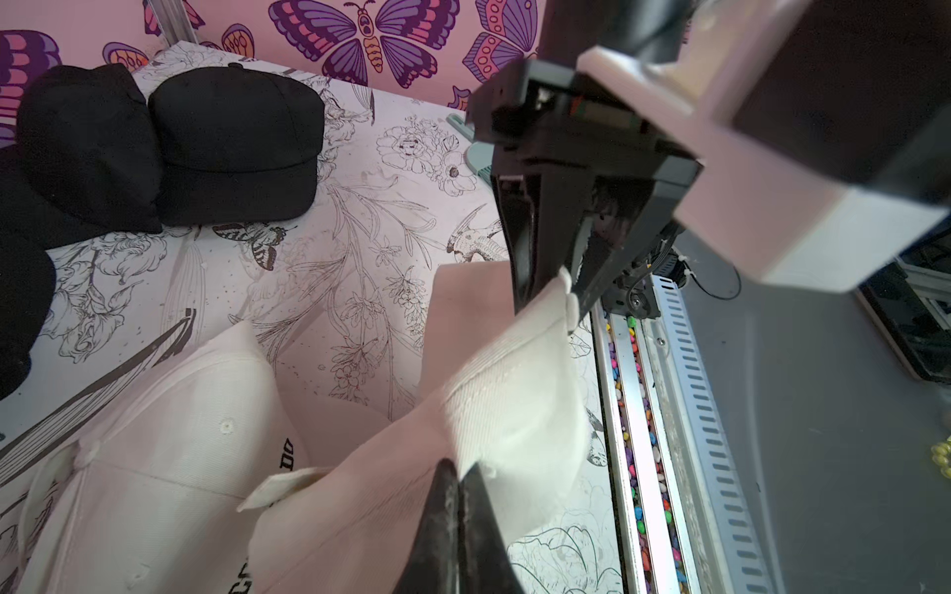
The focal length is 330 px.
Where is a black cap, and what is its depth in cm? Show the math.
Pixel: (239, 122)
Endpoints: (234, 64), (241, 221)
Size in pixels = sqrt((241 - 234)^2 + (221 - 64)^2) = 157 px
Actual size ≈ 18.9 cm
Depth = focal length * actual size / size in pixels = 330 * 18.9 / 157 = 39.7 cm
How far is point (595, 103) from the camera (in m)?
0.119
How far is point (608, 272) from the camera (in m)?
0.153
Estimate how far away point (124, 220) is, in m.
0.354
